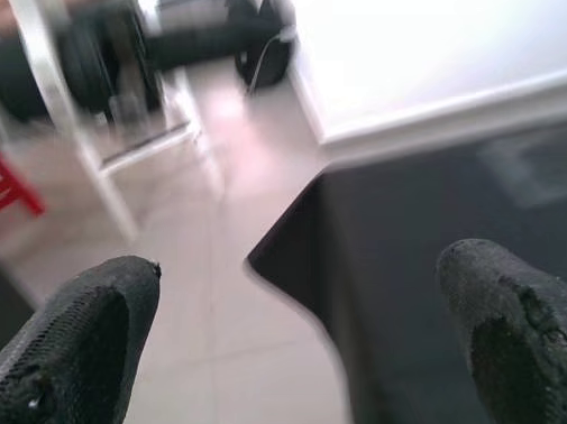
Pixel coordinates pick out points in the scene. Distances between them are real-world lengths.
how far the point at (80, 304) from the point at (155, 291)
3 centimeters.

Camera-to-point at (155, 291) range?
10 centimeters.

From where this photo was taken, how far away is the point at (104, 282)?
8 centimeters.

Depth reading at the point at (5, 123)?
20 centimeters.

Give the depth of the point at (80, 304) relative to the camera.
7 centimeters.

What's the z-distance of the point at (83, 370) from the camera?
7 centimeters.

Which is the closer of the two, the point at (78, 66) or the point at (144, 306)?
The point at (144, 306).

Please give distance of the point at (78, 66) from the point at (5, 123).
5 centimeters.

